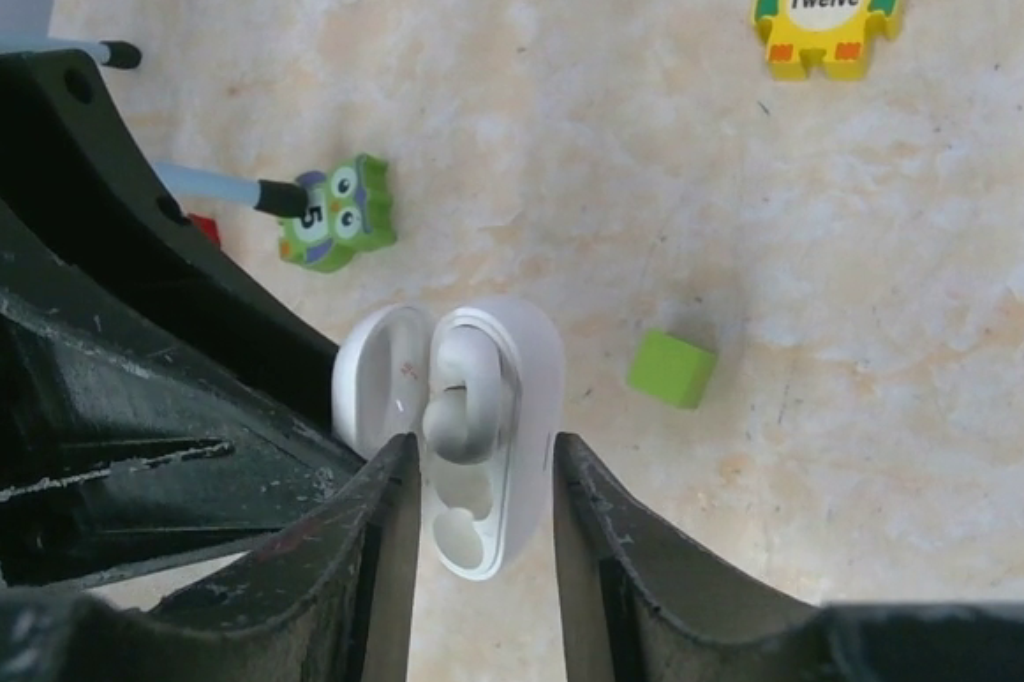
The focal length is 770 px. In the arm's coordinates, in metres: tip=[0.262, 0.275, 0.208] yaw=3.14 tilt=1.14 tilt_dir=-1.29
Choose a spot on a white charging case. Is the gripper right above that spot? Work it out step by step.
White charging case: pixel (483, 497)
Spot straight below the gripper: (507, 450)
Offset right in the picture ≈ -0.008 m
Offset up in the picture ≈ -0.009 m
Picture right, in the arm's axes = (cos(yaw), sin(yaw)) = (cos(3.14), sin(3.14)) = (-1.000, 0.002)
Picture up, in the arm's axes = (-sin(yaw), cos(yaw)) = (-0.002, -1.000)
Move = offset right × picture right + offset up × picture up = -0.008 × (-1.000, 0.002) + (-0.009) × (-0.002, -1.000) = (0.008, 0.009) m
Target = tip + move = (0.262, 0.275) + (0.008, 0.009) = (0.270, 0.284) m
Length of the move = √(0.008² + 0.009²) = 0.012 m
Lined up (within 0.02 m)? 0.012 < 0.02, so yes
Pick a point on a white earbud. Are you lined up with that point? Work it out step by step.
White earbud: pixel (462, 413)
Spot straight below the gripper: (507, 450)
Offset right in the picture ≈ -0.007 m
Offset up in the picture ≈ 0.008 m
Picture right, in the arm's axes = (cos(yaw), sin(yaw)) = (cos(3.14), sin(3.14)) = (-1.000, 0.002)
Picture up, in the arm's axes = (-sin(yaw), cos(yaw)) = (-0.002, -1.000)
Move = offset right × picture right + offset up × picture up = -0.007 × (-1.000, 0.002) + 0.008 × (-0.002, -1.000) = (0.007, -0.008) m
Target = tip + move = (0.262, 0.275) + (0.007, -0.008) = (0.269, 0.267) m
Length of the move = √(0.007² + (-0.008)²) = 0.011 m
Lined up (within 0.02 m)? 0.011 < 0.02, so yes
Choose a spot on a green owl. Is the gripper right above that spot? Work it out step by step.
Green owl: pixel (344, 228)
Spot straight below the gripper: (507, 450)
Offset right in the picture ≈ -0.193 m
Offset up in the picture ≈ 0.129 m
Picture right, in the arm's axes = (cos(yaw), sin(yaw)) = (cos(3.14), sin(3.14)) = (-1.000, 0.002)
Picture up, in the arm's axes = (-sin(yaw), cos(yaw)) = (-0.002, -1.000)
Move = offset right × picture right + offset up × picture up = -0.193 × (-1.000, 0.002) + 0.129 × (-0.002, -1.000) = (0.193, -0.129) m
Target = tip + move = (0.262, 0.275) + (0.193, -0.129) = (0.455, 0.146) m
Length of the move = √(0.193² + (-0.129)²) = 0.232 m
Lined up (within 0.02 m)? 0.232 ≥ 0.02, so no
